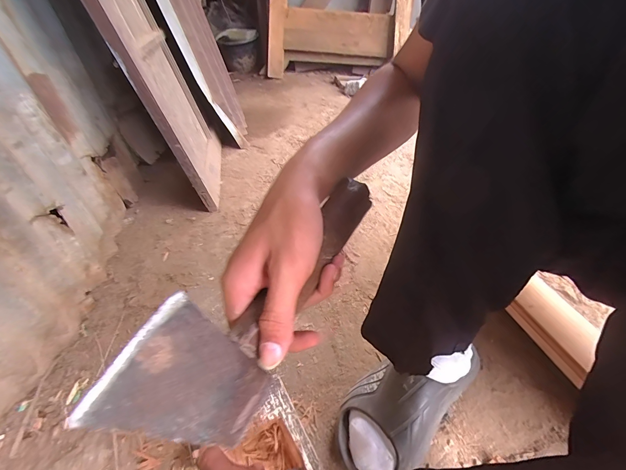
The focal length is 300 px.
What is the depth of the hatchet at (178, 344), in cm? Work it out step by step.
Opposite edges: (356, 180), (147, 436)
Physical size ~ 23.0 cm
Apparent size = sqrt((356 - 147)**2 + (436 - 180)**2) = 330 px
Distance from the camera = focal length * physical size / apparent size = 300 * 23.0 / 330 = 20.9 cm
